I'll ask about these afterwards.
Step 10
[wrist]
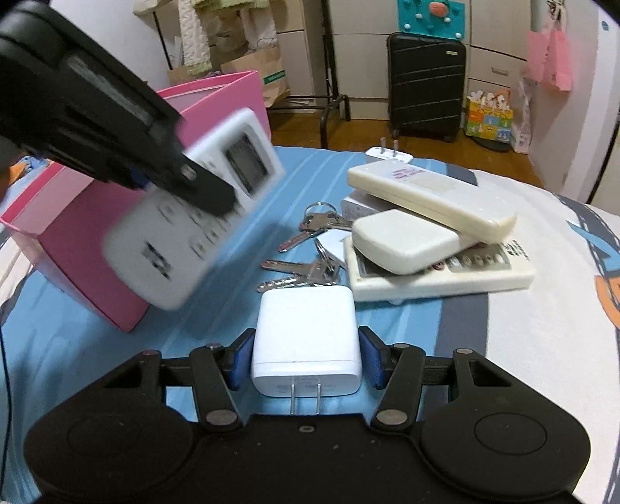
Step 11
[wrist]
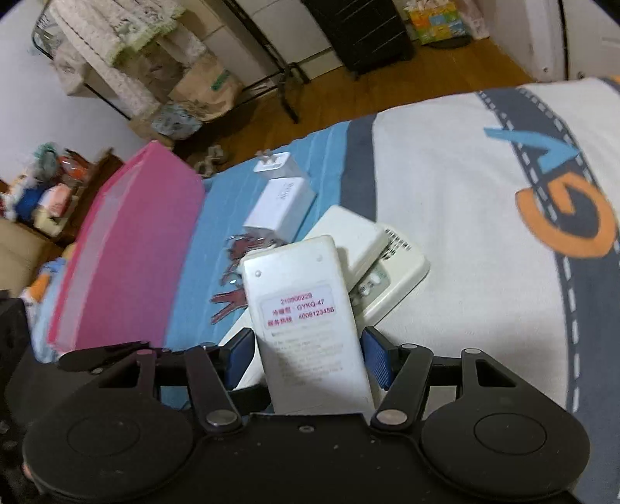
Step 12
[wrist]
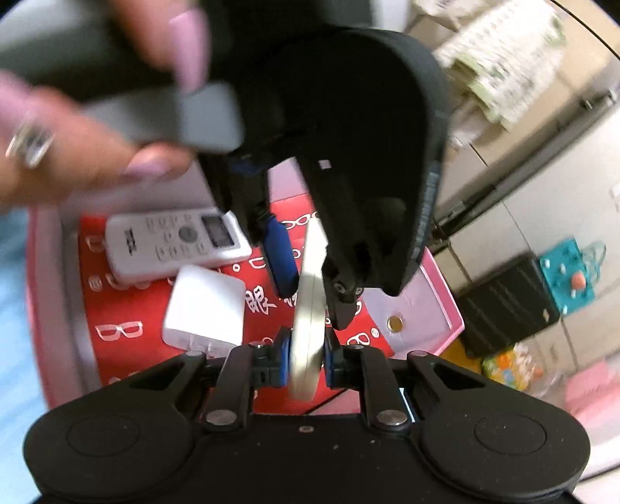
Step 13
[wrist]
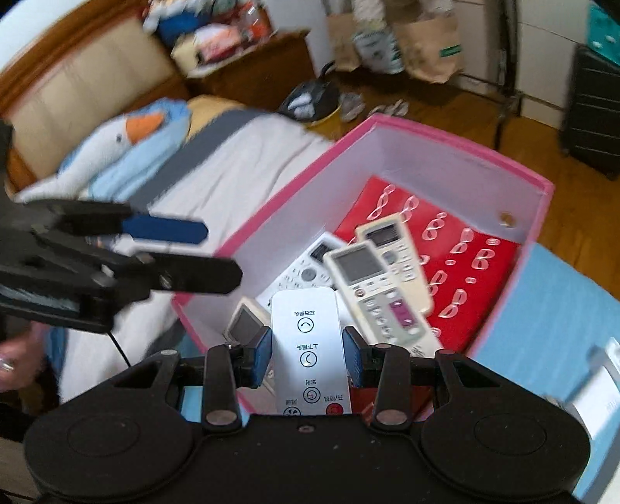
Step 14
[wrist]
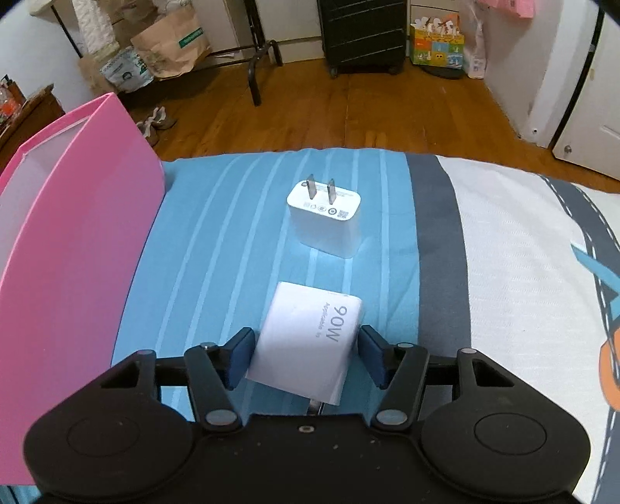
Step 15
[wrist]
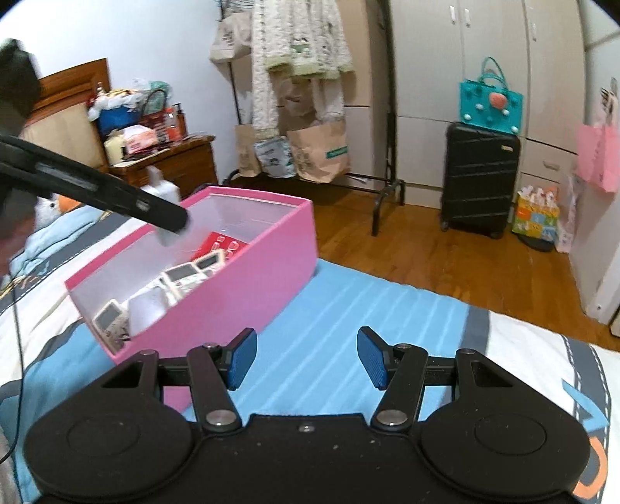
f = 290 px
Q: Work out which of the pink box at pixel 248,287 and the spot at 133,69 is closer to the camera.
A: The pink box at pixel 248,287
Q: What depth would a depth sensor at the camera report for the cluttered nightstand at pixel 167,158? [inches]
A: 40.9in
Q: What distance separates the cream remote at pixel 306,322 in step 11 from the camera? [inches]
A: 5.2in
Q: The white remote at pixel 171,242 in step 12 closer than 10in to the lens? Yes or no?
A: Yes
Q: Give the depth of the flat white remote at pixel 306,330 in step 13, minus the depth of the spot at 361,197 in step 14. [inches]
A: -2.8in
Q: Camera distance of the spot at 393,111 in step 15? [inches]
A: 53.7in
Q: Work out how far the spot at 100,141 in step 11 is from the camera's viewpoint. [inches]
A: 50.0in
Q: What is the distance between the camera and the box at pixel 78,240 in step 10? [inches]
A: 5.4in
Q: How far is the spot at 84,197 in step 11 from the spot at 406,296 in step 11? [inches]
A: 50.6in
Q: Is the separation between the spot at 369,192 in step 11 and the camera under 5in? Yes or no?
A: No
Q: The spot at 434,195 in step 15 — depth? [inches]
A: 58.1in
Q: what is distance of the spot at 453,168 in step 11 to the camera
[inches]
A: 7.4in
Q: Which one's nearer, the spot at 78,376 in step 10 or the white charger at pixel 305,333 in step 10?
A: The white charger at pixel 305,333 in step 10
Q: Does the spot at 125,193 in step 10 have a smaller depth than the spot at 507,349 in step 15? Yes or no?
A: Yes
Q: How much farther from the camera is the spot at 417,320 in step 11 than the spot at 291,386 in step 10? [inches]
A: 1.5in
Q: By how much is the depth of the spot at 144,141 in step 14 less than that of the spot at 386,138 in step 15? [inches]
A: 55.2in
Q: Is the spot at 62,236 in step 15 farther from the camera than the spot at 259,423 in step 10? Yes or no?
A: Yes
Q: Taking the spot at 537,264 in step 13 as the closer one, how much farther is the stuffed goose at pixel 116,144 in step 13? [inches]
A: 12.3in
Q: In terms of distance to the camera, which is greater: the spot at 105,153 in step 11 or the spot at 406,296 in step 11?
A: The spot at 105,153 in step 11
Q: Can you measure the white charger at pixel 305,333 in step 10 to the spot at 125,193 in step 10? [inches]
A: 6.0in
